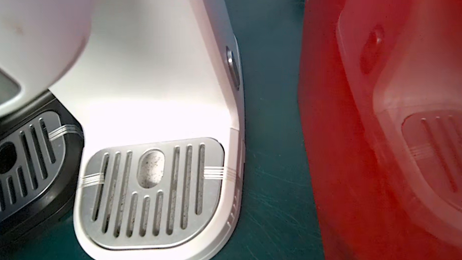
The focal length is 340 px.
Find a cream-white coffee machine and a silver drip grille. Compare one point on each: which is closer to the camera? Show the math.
Cream-white coffee machine: pixel (13, 12), depth ≈ 8.3 cm
Silver drip grille: pixel (149, 193), depth ≈ 22.8 cm
Compare the depths: 8.3 < 22.8
Closer to the camera: cream-white coffee machine
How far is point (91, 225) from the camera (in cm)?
22.6
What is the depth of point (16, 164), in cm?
26.1
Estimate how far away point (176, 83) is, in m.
0.209
